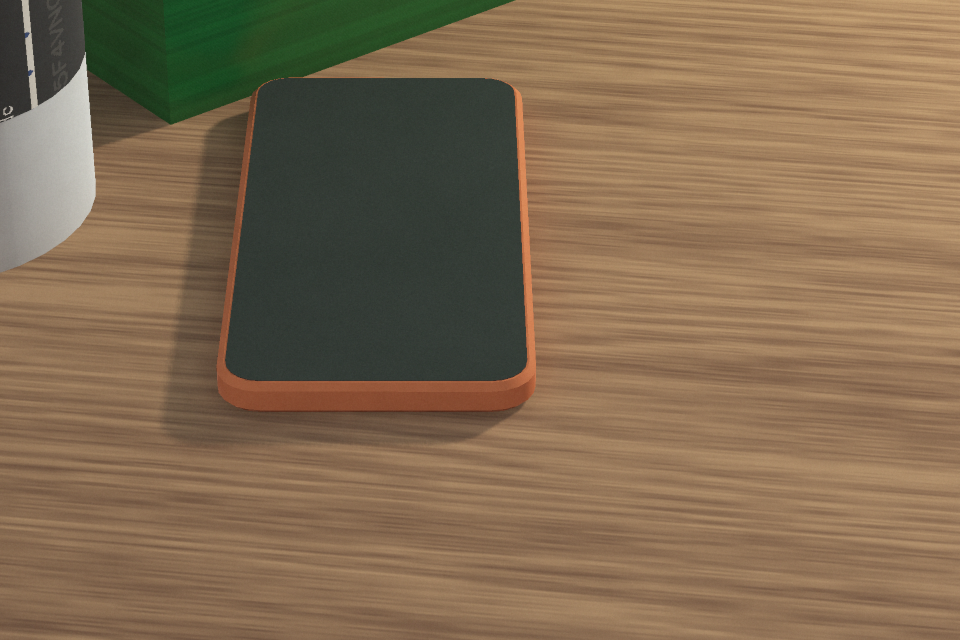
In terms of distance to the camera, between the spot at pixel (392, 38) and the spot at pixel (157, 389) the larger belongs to the spot at pixel (392, 38).
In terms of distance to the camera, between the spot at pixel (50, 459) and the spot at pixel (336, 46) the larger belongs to the spot at pixel (336, 46).
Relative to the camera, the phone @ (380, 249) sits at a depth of 0.651 m.
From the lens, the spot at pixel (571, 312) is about 0.643 m away.
